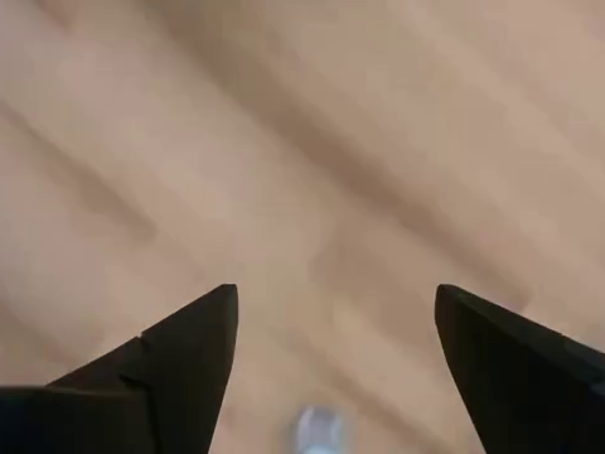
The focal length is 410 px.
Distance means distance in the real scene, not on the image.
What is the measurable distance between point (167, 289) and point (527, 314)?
28.5 centimetres

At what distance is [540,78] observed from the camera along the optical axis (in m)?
0.305

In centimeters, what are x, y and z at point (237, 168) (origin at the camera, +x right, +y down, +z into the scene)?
(-5.0, -4.5, 31.4)

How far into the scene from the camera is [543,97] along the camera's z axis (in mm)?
306

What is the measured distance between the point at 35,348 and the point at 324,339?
0.234 m

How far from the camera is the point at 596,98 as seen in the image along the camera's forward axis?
1.002ft

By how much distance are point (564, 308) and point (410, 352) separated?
126mm

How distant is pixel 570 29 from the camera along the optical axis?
30.1 centimetres

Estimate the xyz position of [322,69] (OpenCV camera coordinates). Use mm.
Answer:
(15, -117, 307)

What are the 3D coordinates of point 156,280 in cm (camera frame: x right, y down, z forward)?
(-11.5, 4.2, 32.3)

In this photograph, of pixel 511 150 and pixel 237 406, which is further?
pixel 237 406

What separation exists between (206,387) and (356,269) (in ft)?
0.811

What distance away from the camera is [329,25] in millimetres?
304

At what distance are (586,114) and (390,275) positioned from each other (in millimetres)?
191

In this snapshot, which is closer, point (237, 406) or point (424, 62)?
point (424, 62)

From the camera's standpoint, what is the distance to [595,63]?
0.303m

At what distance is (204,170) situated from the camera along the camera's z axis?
31.5 cm

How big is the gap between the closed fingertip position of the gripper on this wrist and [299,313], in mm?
221

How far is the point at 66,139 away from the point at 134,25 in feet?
0.329

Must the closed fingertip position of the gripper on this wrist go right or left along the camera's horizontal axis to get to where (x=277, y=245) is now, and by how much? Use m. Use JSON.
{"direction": "left", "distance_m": 0.030}

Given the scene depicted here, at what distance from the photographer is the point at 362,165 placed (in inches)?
12.32

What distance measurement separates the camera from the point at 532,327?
3.11 inches

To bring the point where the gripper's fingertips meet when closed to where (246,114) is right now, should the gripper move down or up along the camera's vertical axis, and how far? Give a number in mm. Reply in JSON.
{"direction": "up", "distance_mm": 104}

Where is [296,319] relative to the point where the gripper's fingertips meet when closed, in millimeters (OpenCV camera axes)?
(-15, 54, 216)
